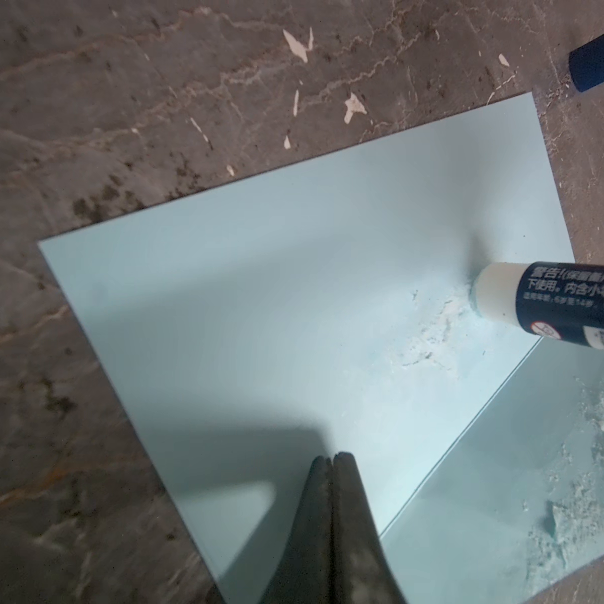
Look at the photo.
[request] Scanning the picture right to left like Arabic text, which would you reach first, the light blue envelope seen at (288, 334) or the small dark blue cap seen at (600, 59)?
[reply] The small dark blue cap
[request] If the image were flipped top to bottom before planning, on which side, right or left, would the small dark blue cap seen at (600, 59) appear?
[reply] Right
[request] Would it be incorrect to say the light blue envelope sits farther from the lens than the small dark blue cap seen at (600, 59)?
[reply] Yes
